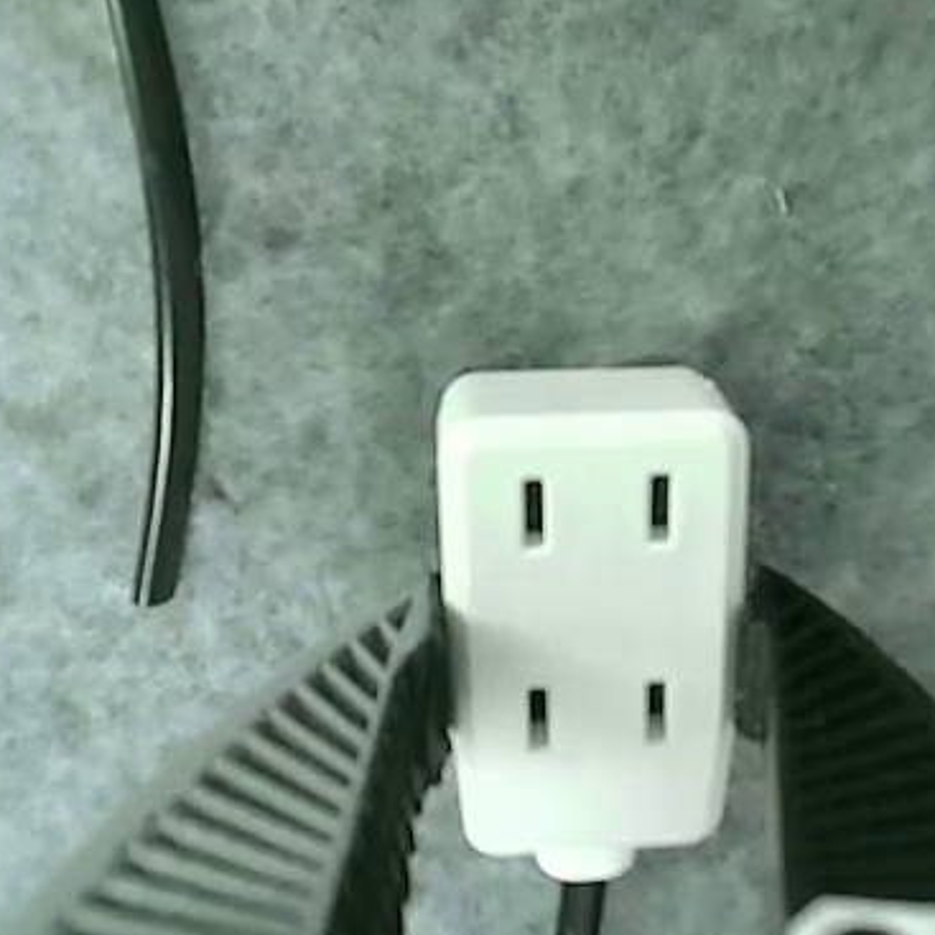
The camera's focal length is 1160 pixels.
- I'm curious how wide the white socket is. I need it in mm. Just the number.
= 26
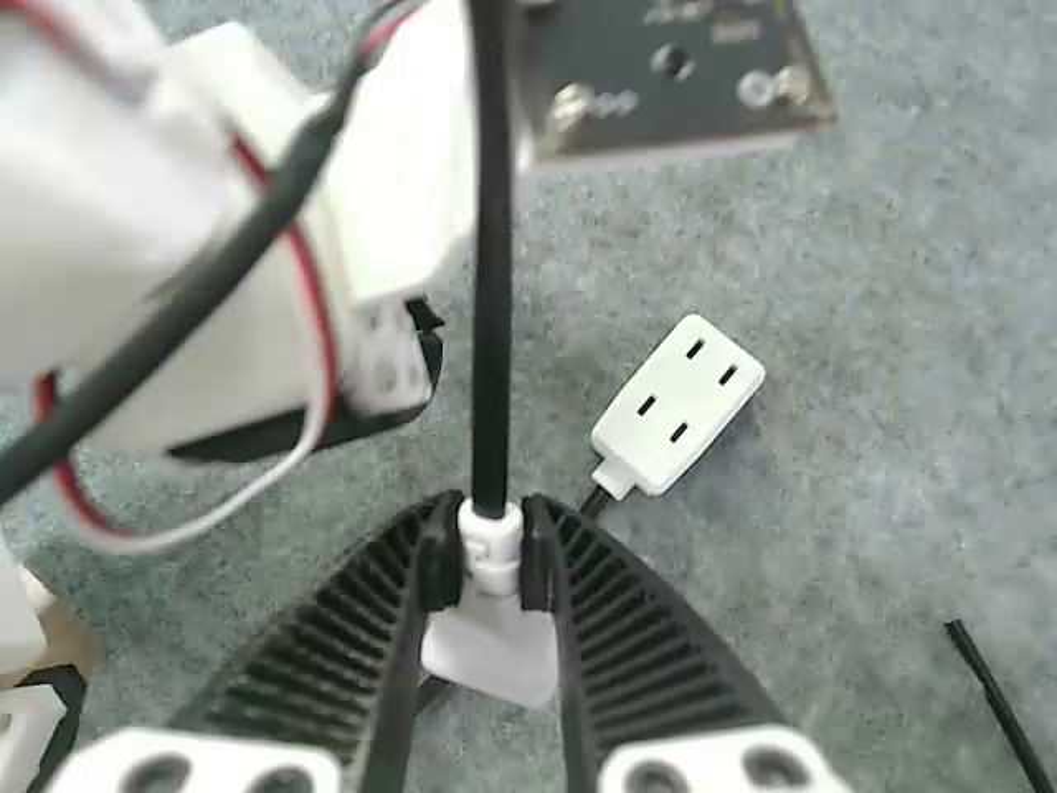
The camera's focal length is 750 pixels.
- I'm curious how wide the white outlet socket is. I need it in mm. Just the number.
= 31
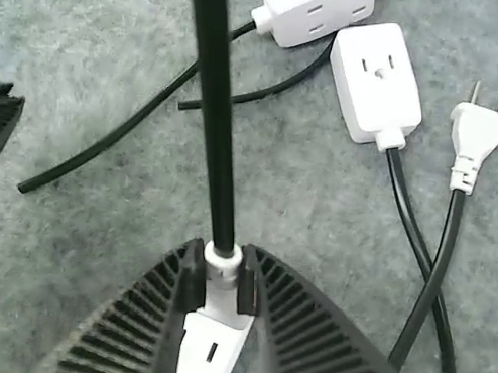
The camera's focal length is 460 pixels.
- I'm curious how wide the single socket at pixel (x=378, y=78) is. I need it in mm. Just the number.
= 33
